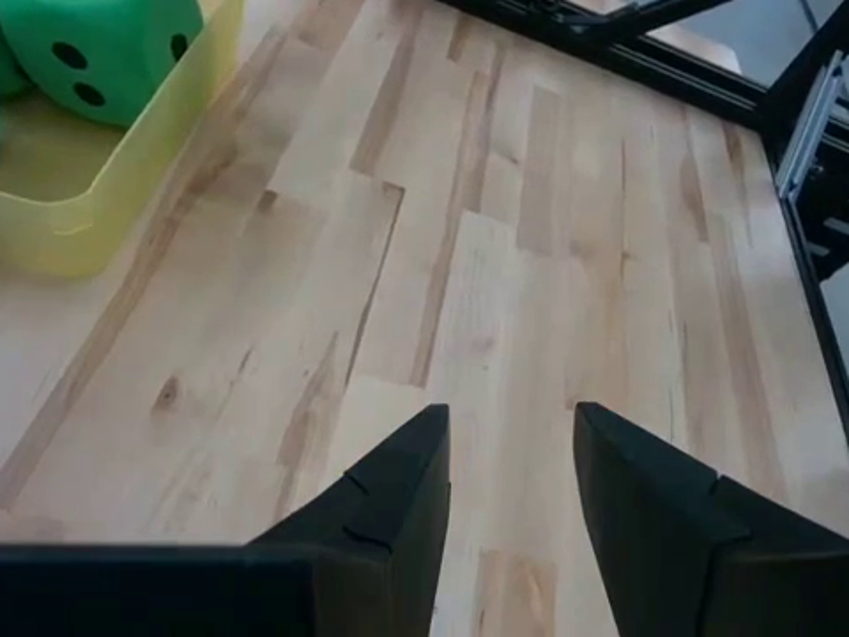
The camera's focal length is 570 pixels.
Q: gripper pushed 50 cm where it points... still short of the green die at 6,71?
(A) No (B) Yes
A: A
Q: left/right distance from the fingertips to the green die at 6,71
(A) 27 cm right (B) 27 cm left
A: B
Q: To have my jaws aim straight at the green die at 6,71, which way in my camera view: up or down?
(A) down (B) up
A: B
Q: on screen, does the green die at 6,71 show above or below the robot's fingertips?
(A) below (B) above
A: B
